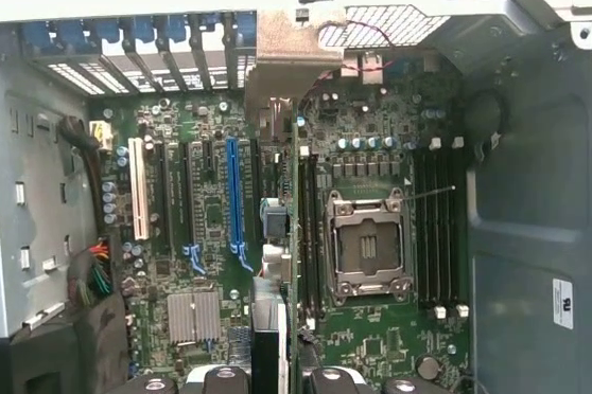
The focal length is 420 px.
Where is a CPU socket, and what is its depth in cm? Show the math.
Location: (366, 229)
Endpoints: (366, 200), (369, 294)
Apparent size = √((369 − 366)² + (294 − 200)²) = 94 px
True size ≈ 8.4 cm
Distance from the camera = focal length × true size / apparent size = 420 × 8.4 / 94 = 37.5 cm
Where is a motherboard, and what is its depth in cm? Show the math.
Location: (206, 197)
Endpoints: (121, 244), (464, 219)
Apparent size = √((464 − 121)² + (244 − 219)²) = 344 px
True size ≈ 30.4 cm
Distance from the camera = focal length × true size / apparent size = 420 × 30.4 / 344 = 37.1 cm
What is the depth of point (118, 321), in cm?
32.7
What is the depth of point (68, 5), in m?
0.209
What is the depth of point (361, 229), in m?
0.368
